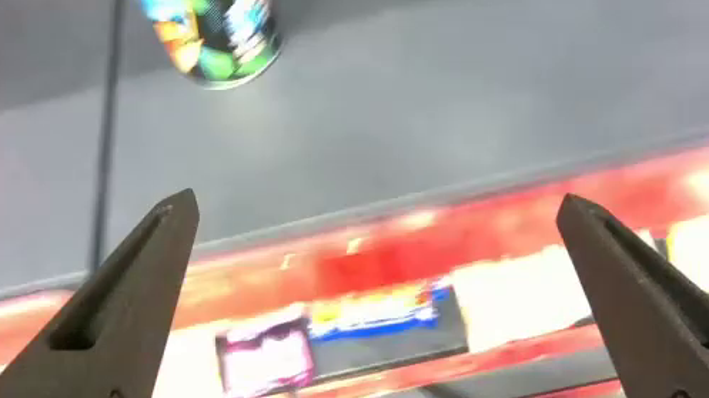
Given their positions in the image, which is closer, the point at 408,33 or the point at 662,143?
the point at 662,143

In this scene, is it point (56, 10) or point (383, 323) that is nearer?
point (56, 10)

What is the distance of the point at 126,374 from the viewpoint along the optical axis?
0.080 m

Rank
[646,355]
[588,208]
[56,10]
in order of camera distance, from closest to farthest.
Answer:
1. [646,355]
2. [588,208]
3. [56,10]

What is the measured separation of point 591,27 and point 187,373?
0.569 meters

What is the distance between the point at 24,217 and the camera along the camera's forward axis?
248 mm

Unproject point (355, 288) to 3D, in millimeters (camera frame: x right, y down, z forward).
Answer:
(1, 46, 234)

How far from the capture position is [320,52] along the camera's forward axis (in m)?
0.275

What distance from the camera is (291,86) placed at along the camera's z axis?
0.265 metres

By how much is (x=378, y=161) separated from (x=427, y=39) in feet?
0.279

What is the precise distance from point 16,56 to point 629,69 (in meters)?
0.377

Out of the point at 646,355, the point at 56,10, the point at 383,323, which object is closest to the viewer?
the point at 646,355

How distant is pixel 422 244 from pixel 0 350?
228 mm

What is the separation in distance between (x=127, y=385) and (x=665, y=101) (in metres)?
0.251

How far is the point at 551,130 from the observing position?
0.227 metres

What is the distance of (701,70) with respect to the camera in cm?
23.2

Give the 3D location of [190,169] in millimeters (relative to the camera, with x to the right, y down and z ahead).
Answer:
(-87, -16, 247)

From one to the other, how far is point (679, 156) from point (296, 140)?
0.592 ft

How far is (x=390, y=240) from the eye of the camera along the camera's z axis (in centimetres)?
22.1

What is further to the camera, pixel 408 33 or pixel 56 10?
pixel 56 10

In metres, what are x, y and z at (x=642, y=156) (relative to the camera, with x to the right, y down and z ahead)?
(0.131, -0.019, 0.214)

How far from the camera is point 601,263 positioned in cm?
10.4

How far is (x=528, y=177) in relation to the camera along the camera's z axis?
216 mm
